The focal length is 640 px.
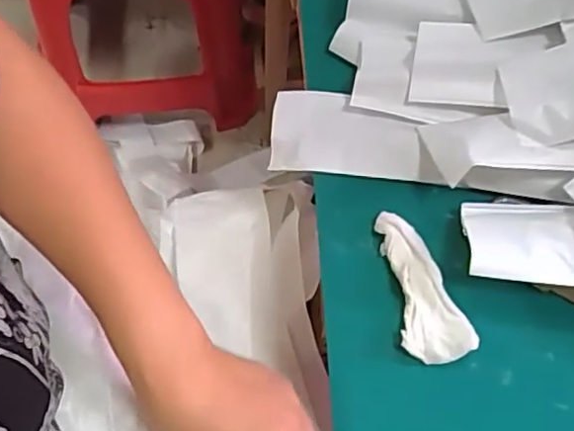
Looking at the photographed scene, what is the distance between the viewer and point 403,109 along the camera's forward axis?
425mm

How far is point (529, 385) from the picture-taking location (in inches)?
14.75

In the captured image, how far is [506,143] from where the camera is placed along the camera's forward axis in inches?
15.36

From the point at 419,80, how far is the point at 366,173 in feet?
0.218

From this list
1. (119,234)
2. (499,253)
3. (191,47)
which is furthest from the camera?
(191,47)

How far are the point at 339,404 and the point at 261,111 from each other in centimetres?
101.1

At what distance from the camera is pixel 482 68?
0.411m

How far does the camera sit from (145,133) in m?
1.264

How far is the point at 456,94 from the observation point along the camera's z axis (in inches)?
16.33

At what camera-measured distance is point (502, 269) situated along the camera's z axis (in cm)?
37.1

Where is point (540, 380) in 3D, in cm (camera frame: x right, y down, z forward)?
(14.4, 9.4, 37.5)

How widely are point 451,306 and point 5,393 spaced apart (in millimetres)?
255

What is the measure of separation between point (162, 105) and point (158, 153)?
98mm

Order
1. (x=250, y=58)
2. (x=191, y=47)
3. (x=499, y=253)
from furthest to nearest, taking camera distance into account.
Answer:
(x=191, y=47), (x=250, y=58), (x=499, y=253)

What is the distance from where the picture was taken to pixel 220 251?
50.8 centimetres

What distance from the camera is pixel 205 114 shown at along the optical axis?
1.260 m

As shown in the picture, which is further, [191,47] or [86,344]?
[191,47]

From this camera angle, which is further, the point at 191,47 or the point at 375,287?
the point at 191,47

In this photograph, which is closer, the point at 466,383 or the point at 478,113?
the point at 466,383

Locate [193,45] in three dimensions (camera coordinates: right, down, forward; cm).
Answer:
(-21.2, -37.5, 142.2)

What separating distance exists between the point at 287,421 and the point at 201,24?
870 mm

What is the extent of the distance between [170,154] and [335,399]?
0.954 metres

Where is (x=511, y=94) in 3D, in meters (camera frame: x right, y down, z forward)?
(0.133, -0.072, 0.401)
